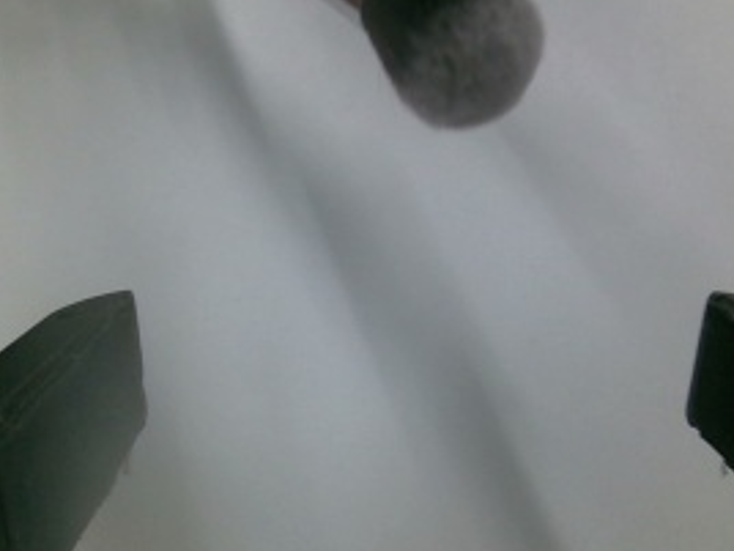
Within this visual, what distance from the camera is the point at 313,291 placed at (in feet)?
0.662

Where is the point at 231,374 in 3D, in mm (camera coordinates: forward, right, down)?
(191, -44, 32)

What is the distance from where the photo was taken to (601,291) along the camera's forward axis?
192 millimetres

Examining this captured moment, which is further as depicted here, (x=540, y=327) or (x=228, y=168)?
(x=228, y=168)

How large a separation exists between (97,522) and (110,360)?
4.74 inches

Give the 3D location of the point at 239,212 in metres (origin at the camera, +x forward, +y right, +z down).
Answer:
(0.219, -0.047, -0.023)

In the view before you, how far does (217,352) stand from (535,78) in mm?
159

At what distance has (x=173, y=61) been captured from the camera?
0.258m

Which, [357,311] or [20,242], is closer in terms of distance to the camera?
[357,311]

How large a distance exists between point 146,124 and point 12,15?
0.366 ft

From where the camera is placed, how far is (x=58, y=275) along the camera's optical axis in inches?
8.44

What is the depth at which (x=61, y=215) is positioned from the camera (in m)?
0.227

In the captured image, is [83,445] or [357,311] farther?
[357,311]

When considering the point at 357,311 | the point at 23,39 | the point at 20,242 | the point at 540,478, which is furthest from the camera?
the point at 23,39

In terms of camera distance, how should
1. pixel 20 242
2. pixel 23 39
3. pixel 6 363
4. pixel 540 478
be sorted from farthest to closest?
1. pixel 23 39
2. pixel 20 242
3. pixel 540 478
4. pixel 6 363

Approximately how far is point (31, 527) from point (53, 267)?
0.175 meters

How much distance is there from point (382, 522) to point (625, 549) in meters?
0.065

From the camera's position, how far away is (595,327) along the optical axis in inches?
7.34

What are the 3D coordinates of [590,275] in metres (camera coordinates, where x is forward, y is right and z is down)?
(0.194, 0.073, 0.000)

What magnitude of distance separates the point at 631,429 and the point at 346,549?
3.47 inches

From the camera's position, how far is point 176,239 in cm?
21.7

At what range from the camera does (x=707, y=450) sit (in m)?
0.167

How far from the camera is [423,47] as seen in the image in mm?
116
